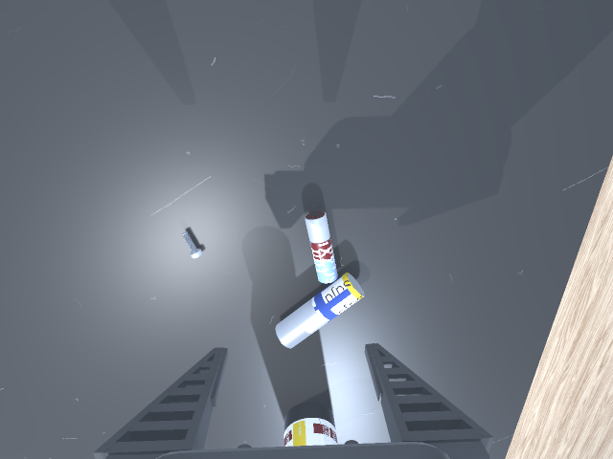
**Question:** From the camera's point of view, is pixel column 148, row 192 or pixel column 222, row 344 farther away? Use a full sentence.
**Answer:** Of pixel column 222, row 344 and pixel column 148, row 192, the more remote from the camera is pixel column 222, row 344.

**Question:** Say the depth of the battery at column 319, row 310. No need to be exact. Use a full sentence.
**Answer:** The camera sees the battery at column 319, row 310 at a depth of 0.22 metres.

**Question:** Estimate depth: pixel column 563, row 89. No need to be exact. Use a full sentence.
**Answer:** The depth of pixel column 563, row 89 is 0.19 metres.

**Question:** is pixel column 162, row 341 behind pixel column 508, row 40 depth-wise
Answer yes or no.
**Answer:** Yes.

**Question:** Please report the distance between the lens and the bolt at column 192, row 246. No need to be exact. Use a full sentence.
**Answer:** The image puts the bolt at column 192, row 246 at a depth of 0.21 metres.

